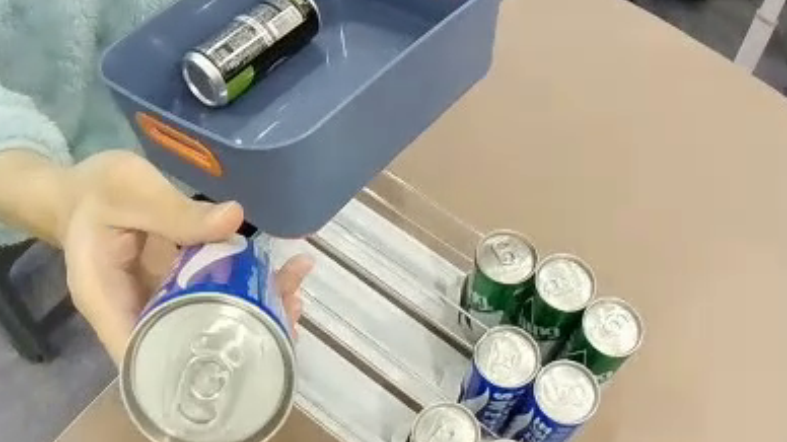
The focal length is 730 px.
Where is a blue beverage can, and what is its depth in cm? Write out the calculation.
Pixel: (506, 357)
Edge pixels: (473, 362), (524, 391)
Size in pixels = sqrt((524 - 473)^2 + (391 - 362)^2) = 59 px
Physical size ≈ 4.5 cm
Distance = focal length * physical size / size in pixels = 730 * 4.5 / 59 = 55.7 cm
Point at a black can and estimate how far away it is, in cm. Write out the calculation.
Pixel: (280, 23)
Edge pixels: (233, 21), (270, 70)
Size in pixels = sqrt((270 - 233)^2 + (70 - 21)^2) = 61 px
Physical size ≈ 4.9 cm
Distance = focal length * physical size / size in pixels = 730 * 4.9 / 61 = 58.6 cm
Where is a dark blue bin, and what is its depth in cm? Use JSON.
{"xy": [366, 102], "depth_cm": 45.1}
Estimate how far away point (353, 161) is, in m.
0.476
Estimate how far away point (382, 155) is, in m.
0.501
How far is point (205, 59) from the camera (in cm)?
53.1
